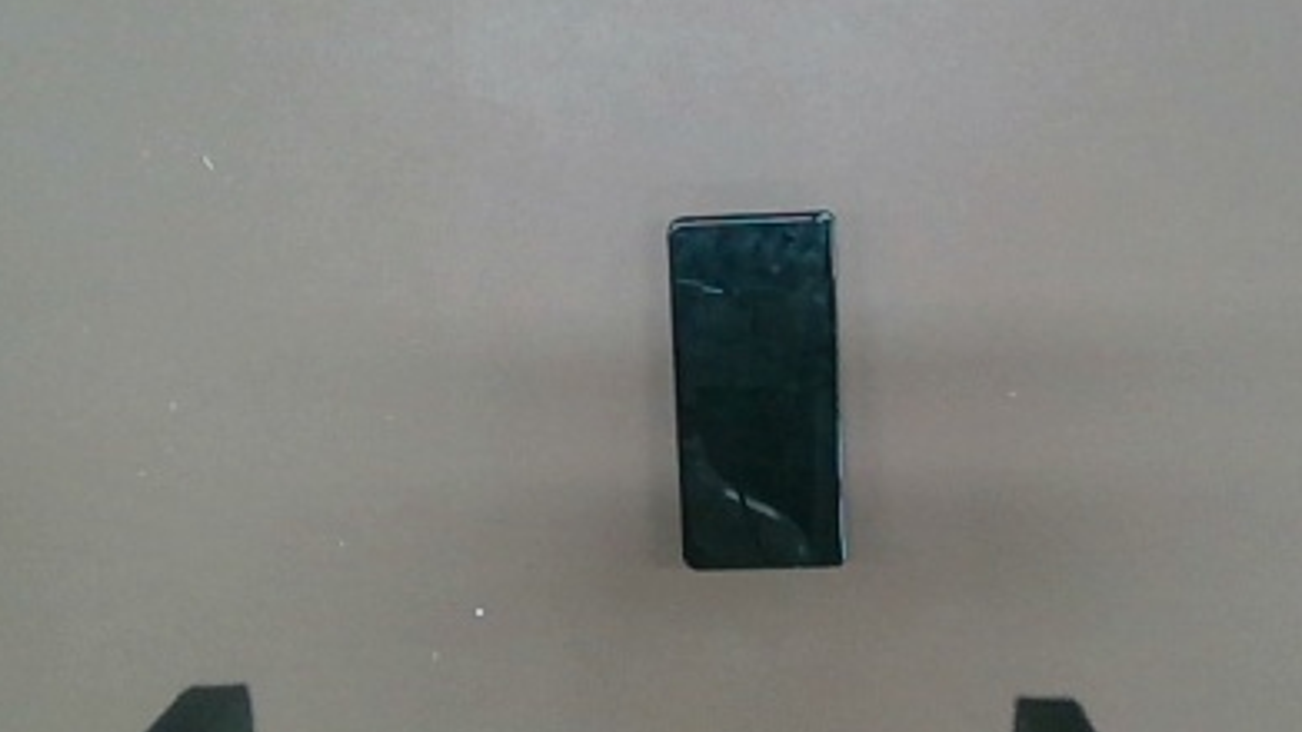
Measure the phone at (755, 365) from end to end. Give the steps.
Actual size ~ 15.5 cm
Edge pixels: (750, 214), (763, 566)
Apparent size = sqrt((763 - 750)**2 + (566 - 214)**2) = 352 px
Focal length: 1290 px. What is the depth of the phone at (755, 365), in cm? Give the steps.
Distance from the camera = focal length * actual size / apparent size = 1290 * 15.5 / 352 = 56.8 cm
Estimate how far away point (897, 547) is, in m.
0.581
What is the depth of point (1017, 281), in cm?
56.7
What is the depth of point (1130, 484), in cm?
57.6
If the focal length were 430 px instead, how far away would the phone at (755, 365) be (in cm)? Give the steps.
Distance from the camera = focal length * actual size / apparent size = 430 * 15.5 / 352 = 18.9 cm
